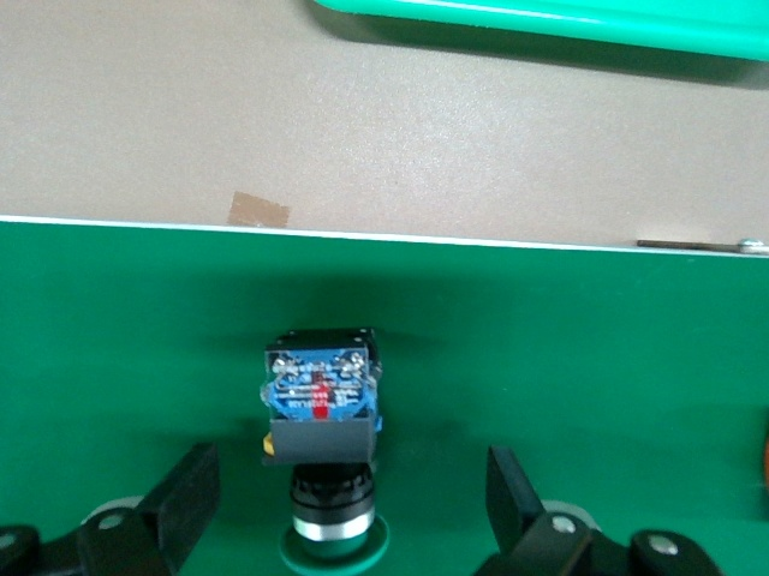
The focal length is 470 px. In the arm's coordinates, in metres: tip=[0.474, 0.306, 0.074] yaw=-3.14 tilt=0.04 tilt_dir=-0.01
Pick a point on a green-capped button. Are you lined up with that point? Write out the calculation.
Green-capped button: at (320, 408)
Spot straight below the gripper: (357, 458)
Error right in the image ≈ -0.008 m
Error up in the image ≈ 0.028 m
Image right, in the arm's axes = (cos(yaw), sin(yaw)) = (cos(-3.14), sin(-3.14)) = (-1.000, -0.002)
Image up, in the arm's axes = (-sin(yaw), cos(yaw)) = (0.002, -1.000)
Move = error right * image right + error up * image up = -0.008 * (-1.000, -0.002) + 0.028 * (0.002, -1.000) = (0.008, -0.028) m
New position = tip + move = (0.474, 0.306) + (0.008, -0.028) = (0.482, 0.278) m
Length of the move = sqrt(0.008^2 + (-0.028)^2) = 0.029 m
Lined up (within 0.02 m)? 0.029 >= 0.02, so no
